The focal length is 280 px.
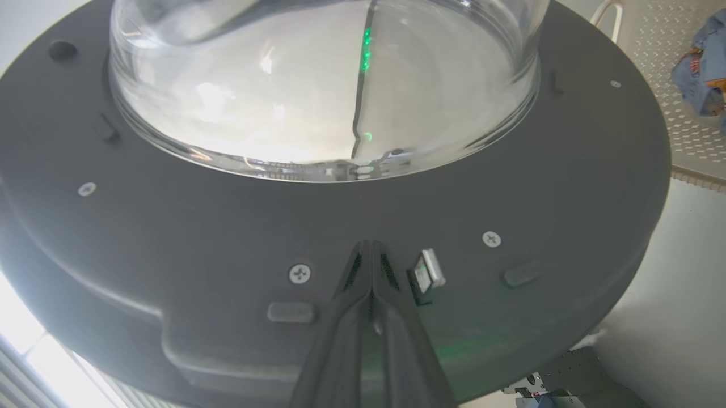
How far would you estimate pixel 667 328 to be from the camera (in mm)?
397

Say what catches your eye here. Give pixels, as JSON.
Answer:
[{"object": "small metal latch", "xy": [428, 272]}]
